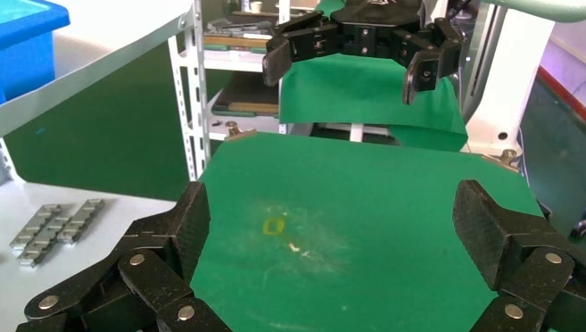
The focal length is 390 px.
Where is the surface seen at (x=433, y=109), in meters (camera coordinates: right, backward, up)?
(0.461, -1.264, 0.186)

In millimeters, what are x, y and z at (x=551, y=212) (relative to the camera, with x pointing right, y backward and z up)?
(1292, -1889, -234)

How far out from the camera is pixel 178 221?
0.416ft

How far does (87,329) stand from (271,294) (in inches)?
15.87

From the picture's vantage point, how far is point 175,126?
246.7cm

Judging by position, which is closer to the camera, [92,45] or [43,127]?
[92,45]

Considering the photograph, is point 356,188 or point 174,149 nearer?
point 356,188

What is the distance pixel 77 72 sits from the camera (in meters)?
0.356

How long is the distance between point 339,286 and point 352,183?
0.229 meters

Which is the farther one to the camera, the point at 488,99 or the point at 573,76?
the point at 573,76

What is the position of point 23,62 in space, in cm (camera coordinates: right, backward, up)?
(-21.7, -31.7, 8.4)

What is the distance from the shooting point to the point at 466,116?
1742 mm

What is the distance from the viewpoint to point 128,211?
29.85 inches

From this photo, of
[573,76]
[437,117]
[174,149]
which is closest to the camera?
[437,117]

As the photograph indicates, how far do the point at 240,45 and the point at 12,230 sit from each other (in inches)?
45.49

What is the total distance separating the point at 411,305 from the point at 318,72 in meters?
0.990

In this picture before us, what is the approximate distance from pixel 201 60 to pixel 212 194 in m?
0.225

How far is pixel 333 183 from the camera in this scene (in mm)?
680

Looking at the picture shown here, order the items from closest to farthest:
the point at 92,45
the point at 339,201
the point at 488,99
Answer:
the point at 92,45 < the point at 339,201 < the point at 488,99

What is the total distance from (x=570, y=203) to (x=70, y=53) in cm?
232.5

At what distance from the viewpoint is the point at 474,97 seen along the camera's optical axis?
170.3 centimetres

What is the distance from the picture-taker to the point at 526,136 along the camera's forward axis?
256.8cm

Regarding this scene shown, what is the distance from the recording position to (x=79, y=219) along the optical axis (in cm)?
71.6
